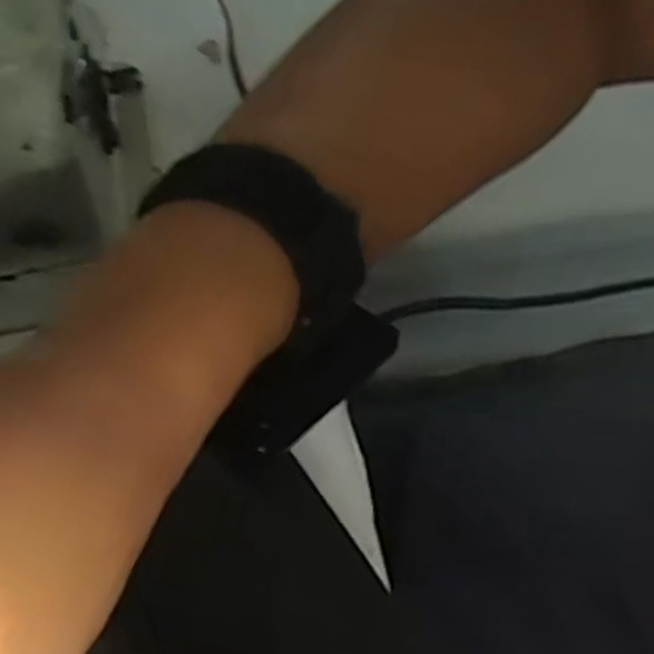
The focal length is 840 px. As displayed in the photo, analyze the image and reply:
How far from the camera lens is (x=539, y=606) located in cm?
47.1

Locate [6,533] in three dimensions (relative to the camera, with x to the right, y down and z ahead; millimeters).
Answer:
(-62, 40, 164)

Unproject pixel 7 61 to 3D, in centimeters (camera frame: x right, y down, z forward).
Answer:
(-10.7, -8.9, 28.1)

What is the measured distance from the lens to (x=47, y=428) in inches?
6.86

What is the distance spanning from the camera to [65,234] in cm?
34.0

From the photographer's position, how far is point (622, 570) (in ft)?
1.528

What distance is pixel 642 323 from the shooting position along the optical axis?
0.919m

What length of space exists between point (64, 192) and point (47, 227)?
19 mm

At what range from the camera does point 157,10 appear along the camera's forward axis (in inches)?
29.14

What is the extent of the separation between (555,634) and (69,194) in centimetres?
34.8

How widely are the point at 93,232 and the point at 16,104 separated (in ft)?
0.237

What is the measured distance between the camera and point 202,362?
201 mm

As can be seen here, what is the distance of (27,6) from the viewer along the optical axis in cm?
28.3

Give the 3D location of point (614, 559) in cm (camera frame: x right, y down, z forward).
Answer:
(15.9, 12.8, 46.6)

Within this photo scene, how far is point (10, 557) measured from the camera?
0.538 ft
